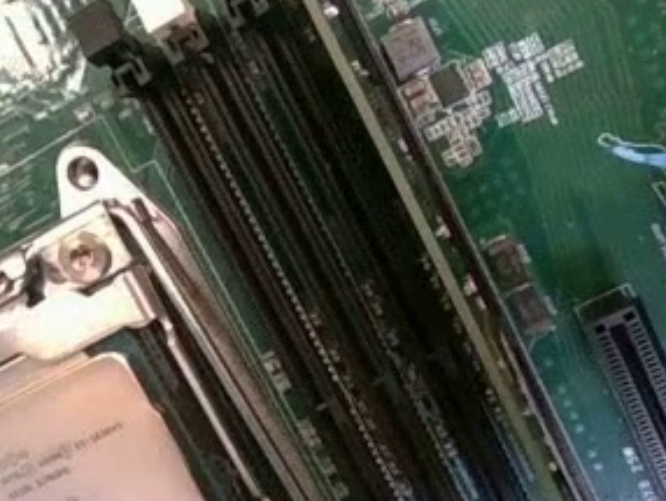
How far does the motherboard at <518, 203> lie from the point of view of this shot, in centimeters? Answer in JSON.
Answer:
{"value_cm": 15}
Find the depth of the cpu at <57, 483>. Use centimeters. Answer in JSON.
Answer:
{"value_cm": 16}
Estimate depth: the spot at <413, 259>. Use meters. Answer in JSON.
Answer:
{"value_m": 0.15}
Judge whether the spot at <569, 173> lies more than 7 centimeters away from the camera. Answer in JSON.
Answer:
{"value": true}
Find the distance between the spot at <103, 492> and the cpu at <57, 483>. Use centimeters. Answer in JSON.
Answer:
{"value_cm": 1}
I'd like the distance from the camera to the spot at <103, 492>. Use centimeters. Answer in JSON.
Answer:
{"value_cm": 16}
